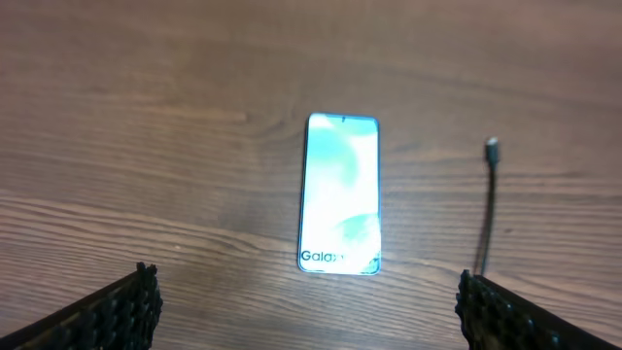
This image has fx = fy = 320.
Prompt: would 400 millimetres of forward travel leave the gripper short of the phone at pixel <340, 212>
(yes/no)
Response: no

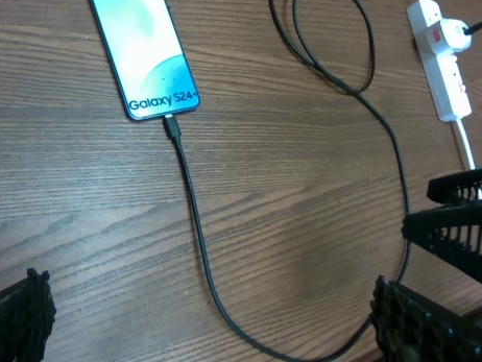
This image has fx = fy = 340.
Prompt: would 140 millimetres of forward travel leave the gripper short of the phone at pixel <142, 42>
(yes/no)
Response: yes

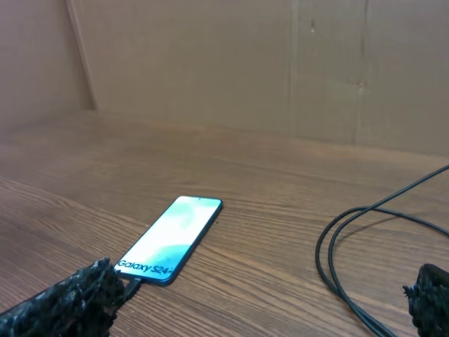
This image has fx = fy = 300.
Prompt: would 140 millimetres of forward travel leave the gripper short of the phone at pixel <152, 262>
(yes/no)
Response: yes

